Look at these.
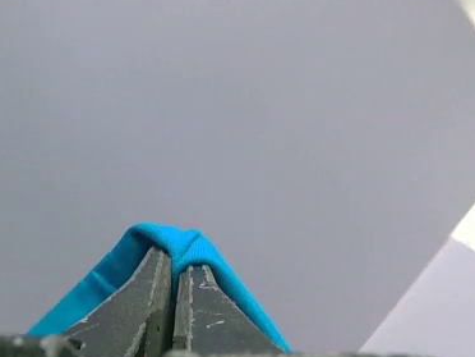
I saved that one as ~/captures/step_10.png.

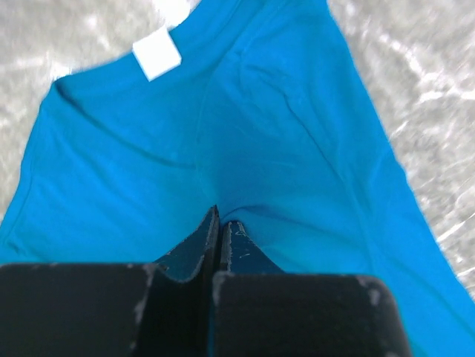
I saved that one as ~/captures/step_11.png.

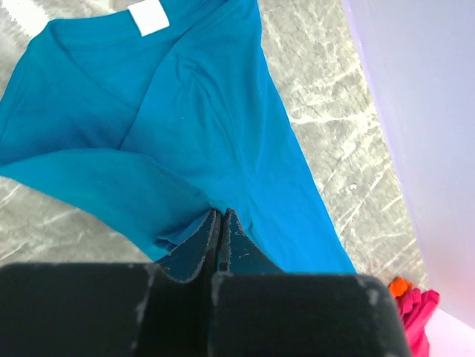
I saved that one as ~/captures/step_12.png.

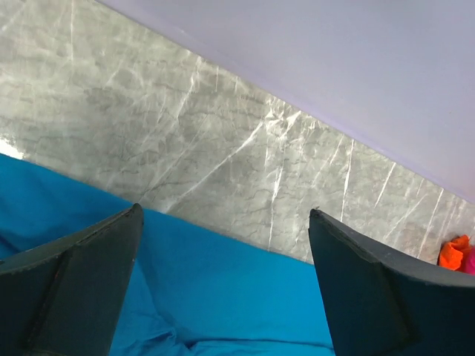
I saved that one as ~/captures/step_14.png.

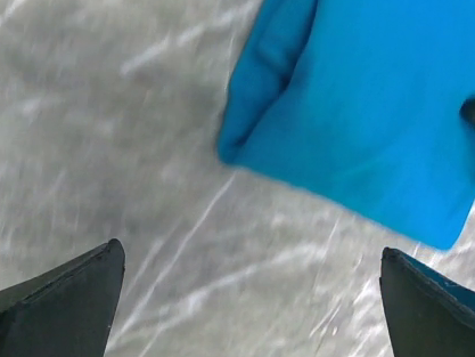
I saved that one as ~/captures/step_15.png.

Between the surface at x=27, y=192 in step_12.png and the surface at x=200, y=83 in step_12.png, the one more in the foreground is the surface at x=27, y=192 in step_12.png.
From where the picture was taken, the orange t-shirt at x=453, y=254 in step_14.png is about 17.6 in away.
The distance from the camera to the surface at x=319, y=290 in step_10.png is 41.3 in.
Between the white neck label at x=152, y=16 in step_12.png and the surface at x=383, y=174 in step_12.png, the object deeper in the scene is the surface at x=383, y=174 in step_12.png.
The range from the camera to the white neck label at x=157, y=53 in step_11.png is 8.1 in.
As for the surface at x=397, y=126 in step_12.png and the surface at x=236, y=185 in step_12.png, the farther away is the surface at x=397, y=126 in step_12.png.
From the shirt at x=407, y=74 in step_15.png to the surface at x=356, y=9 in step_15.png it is 2.1 in.
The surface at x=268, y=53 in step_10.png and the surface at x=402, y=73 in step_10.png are 10.9 in apart.
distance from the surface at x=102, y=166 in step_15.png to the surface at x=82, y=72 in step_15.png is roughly 1.7 in
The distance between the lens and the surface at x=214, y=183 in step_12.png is 12.7 in.
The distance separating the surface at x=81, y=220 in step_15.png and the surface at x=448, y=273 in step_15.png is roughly 11.6 in.
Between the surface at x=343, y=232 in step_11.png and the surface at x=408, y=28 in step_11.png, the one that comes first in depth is the surface at x=408, y=28 in step_11.png.
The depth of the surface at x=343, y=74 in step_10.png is 36.3 in.
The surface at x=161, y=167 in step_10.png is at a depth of 33.7 in.
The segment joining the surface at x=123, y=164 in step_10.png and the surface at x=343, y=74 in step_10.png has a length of 16.8 in.
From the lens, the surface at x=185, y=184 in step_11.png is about 9.6 in away.
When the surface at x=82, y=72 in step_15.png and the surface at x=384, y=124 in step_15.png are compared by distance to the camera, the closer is the surface at x=82, y=72 in step_15.png.
